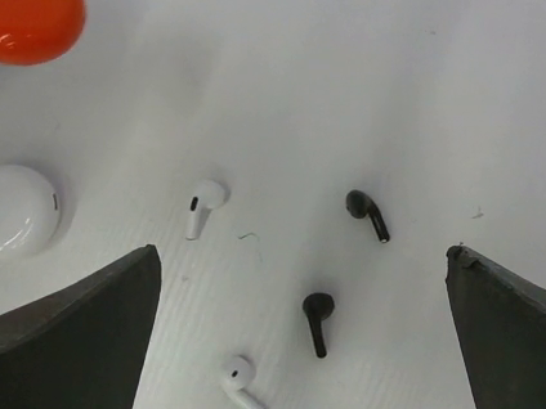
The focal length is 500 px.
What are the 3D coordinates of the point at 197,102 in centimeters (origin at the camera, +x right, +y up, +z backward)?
(-4.1, 5.7, -28.3)

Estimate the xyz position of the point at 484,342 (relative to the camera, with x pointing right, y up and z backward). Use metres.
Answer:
(0.050, -0.033, -0.116)

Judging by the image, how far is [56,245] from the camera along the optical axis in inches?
10.82

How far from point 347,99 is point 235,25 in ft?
0.26

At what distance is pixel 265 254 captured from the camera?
26.8cm

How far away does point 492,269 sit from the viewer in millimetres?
117

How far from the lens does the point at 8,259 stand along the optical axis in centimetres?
26.6

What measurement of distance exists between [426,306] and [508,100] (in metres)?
0.12

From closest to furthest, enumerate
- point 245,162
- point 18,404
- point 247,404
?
point 18,404 → point 247,404 → point 245,162

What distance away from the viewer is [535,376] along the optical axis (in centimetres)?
9.0

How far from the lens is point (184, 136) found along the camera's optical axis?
0.28 metres

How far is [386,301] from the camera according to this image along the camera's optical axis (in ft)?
0.85

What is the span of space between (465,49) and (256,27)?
12.0cm

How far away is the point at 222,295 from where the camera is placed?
26.6 cm

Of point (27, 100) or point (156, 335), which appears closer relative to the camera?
point (156, 335)

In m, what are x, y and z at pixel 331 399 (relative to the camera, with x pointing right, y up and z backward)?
(0.030, -0.099, -0.255)

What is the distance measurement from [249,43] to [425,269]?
16.0 centimetres

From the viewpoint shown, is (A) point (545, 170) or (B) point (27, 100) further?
(B) point (27, 100)

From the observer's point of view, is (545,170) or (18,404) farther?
(545,170)

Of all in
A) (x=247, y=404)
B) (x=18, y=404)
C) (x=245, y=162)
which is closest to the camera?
(x=18, y=404)

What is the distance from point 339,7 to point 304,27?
0.079 feet

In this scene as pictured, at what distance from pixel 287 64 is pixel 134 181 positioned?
107 mm

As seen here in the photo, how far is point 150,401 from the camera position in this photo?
0.26m
